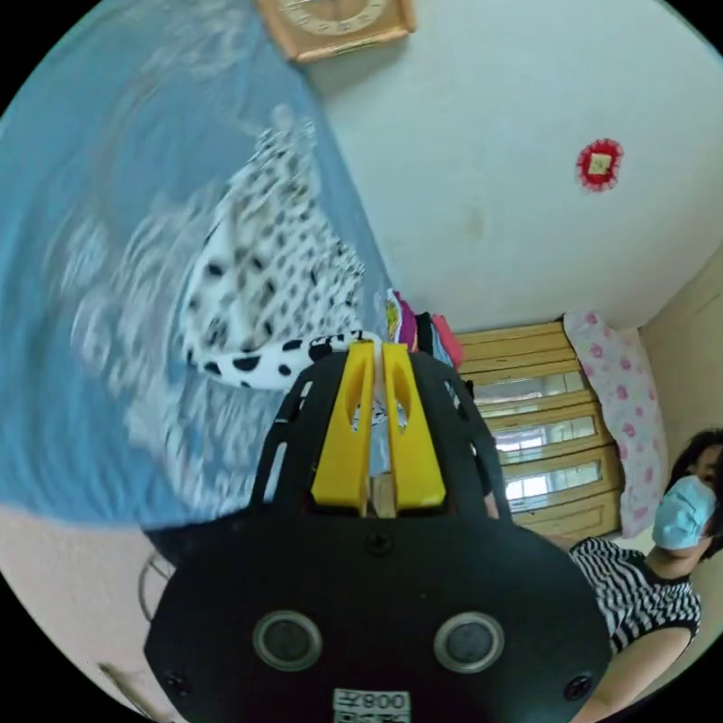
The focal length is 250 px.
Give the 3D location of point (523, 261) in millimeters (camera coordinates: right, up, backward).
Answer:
(982, 608, -1272)

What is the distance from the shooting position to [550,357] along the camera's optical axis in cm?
179.2

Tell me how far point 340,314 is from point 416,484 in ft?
2.08

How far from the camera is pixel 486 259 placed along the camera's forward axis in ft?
4.21

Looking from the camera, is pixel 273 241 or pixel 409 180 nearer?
pixel 273 241

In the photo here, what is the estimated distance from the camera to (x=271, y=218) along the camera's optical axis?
1.306 feet

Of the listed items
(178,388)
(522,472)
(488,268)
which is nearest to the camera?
(178,388)

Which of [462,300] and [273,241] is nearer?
[273,241]

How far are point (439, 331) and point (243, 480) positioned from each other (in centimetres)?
151.9

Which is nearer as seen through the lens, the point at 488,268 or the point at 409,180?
the point at 409,180

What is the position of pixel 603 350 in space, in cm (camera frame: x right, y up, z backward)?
(214.1, 7.9, -159.8)

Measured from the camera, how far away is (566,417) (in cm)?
163.6

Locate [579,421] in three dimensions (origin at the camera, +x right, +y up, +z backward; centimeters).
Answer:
(181.4, -52.4, -158.7)

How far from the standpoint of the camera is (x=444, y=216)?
1.03m

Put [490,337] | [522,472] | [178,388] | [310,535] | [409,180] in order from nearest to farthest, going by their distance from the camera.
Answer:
[310,535] → [178,388] → [409,180] → [522,472] → [490,337]

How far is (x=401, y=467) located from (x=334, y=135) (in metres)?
1.05

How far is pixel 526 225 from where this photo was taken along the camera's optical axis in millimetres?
1009

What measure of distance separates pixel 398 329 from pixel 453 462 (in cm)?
120.9

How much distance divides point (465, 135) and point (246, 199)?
85.6 centimetres

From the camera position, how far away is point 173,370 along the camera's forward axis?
8.88 inches

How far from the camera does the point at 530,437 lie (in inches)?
67.10

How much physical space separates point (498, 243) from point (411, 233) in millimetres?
498

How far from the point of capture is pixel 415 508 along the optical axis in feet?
0.20
